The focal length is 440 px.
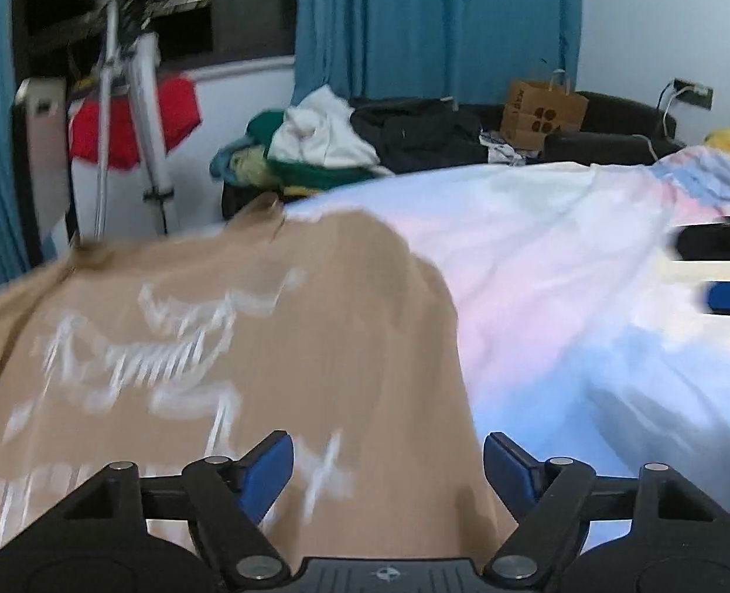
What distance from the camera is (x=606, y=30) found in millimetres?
1523

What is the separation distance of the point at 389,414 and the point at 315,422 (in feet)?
0.139

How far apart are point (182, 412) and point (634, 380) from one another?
0.308 meters

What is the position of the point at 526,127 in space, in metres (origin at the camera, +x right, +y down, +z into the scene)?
(0.636, -0.695, 1.598)

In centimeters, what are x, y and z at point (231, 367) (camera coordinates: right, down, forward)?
(-9.0, 4.7, 28.5)

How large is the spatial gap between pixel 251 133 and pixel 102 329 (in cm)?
116.1

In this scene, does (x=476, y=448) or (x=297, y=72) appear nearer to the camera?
(x=476, y=448)

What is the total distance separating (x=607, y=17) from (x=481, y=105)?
0.800 meters

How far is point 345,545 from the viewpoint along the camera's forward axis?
0.170 m

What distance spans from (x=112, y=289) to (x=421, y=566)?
1.315ft

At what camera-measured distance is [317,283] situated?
1.192ft

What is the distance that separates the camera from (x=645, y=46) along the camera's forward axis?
53.67 inches

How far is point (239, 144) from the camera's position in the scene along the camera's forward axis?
133.6 centimetres

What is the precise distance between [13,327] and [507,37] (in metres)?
1.971

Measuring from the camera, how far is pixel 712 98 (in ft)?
3.767

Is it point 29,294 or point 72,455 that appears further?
point 29,294

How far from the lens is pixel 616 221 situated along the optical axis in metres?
0.524

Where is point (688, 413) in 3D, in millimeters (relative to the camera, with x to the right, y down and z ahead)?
(219, 75, 231)

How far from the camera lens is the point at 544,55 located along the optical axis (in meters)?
1.705

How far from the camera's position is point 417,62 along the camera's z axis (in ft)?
5.075

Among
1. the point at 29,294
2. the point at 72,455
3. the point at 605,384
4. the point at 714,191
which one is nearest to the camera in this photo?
the point at 72,455

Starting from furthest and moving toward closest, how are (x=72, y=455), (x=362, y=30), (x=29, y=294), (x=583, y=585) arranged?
(x=362, y=30) → (x=29, y=294) → (x=72, y=455) → (x=583, y=585)

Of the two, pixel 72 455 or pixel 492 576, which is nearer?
pixel 492 576
